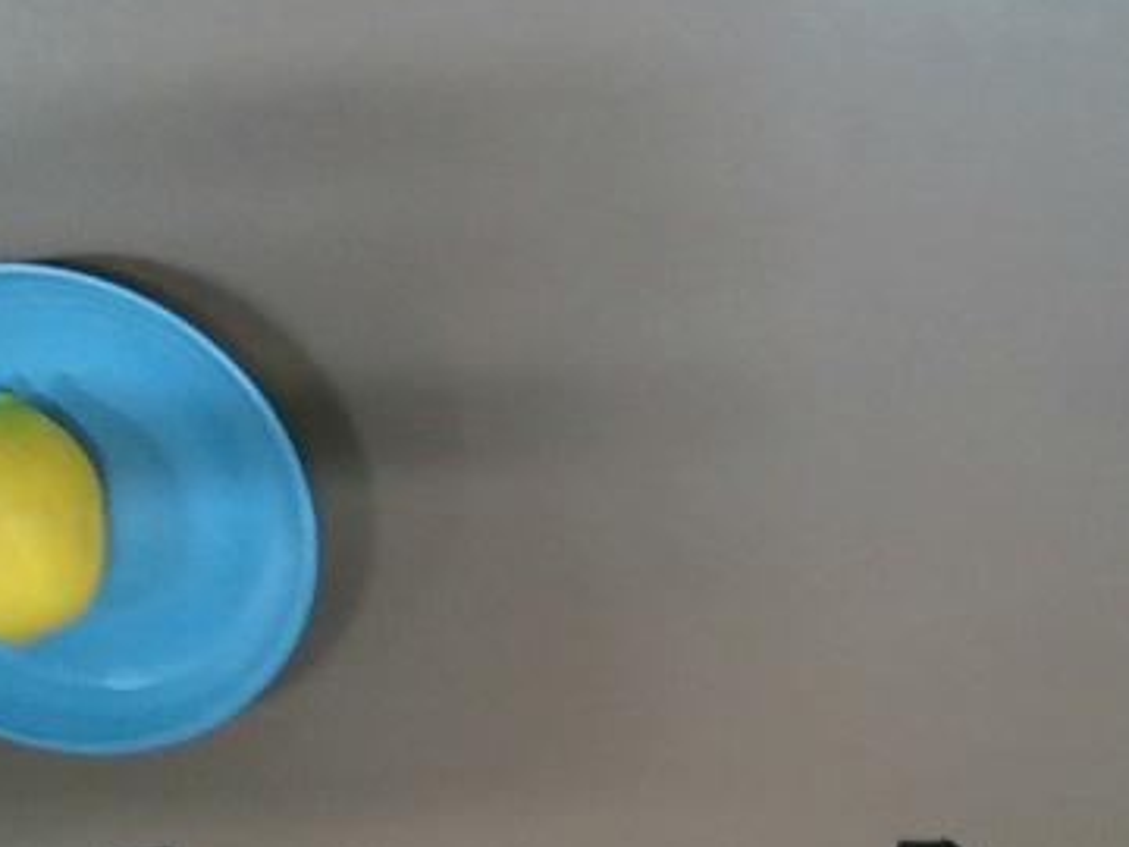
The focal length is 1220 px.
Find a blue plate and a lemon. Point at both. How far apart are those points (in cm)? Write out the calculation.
Blue plate: pixel (211, 556), depth: about 47.0 cm
Lemon: pixel (4, 519), depth: about 41.1 cm
Gap in the image plane: about 5.5 cm
Depth gap = 47.0 - 41.1 = 5.9 cm
Total distance = sqrt(gap in the image plane^2 + depth gap^2) = sqrt(5.5^2 + 5.9^2) = 8.1 cm
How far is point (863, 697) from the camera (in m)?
0.491
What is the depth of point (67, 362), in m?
0.447
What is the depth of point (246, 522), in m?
0.462
